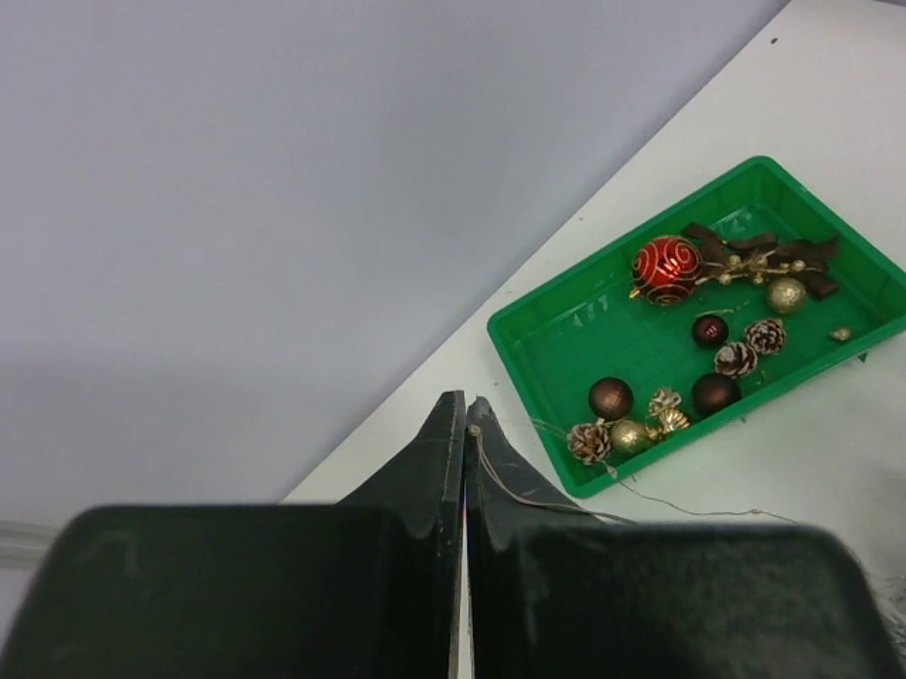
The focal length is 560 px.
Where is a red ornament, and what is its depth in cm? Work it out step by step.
Location: (668, 262)
Edges: (633, 269), (701, 272)
Span in the image = sqrt((701 - 633)^2 + (272 - 269)^2) = 68 px
True span ≈ 7.1 cm
Depth = focal length * true span / span in the image = 560 * 7.1 / 68 = 58.5 cm
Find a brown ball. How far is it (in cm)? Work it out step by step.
Location: (612, 399)
Edges: (589, 399), (633, 399)
Span in the image = 633 - 589 = 44 px
True span ≈ 4.6 cm
Depth = focal length * true span / span in the image = 560 * 4.6 / 44 = 58.5 cm
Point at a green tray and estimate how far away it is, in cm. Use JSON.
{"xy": [576, 331], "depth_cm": 68.5}
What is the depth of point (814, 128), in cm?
66.9
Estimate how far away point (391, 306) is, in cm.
68.3
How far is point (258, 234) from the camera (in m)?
0.530
